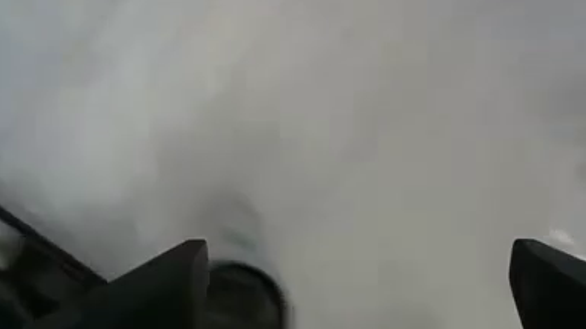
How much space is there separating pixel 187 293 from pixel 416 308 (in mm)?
323

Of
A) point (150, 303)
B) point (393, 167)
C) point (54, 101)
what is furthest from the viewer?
point (393, 167)

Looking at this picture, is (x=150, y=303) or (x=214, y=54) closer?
(x=150, y=303)

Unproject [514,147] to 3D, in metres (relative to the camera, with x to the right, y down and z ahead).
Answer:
(0.172, -0.013, 0.378)

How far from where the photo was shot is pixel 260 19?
336 millimetres

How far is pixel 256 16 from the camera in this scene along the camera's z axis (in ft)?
1.099

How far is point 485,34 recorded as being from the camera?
0.362 metres

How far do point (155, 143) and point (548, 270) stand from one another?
285 millimetres

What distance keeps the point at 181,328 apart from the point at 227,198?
0.256 meters

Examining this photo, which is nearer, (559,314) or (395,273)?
(559,314)

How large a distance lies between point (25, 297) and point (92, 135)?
0.356ft

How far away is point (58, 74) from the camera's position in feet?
1.049

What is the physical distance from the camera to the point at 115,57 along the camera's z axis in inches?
12.75

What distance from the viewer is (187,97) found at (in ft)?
1.097

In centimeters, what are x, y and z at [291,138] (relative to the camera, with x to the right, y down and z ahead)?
(-0.1, -1.8, 34.9)

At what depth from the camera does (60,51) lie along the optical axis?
0.318m

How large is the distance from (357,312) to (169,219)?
0.514ft

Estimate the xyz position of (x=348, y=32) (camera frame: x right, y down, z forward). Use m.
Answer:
(0.039, -0.092, 0.346)

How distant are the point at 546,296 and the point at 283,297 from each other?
0.288m

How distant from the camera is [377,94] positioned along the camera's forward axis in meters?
0.355

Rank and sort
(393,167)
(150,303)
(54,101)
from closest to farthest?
1. (150,303)
2. (54,101)
3. (393,167)

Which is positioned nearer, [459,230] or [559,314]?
[559,314]

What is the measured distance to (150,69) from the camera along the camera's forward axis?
32.8 centimetres
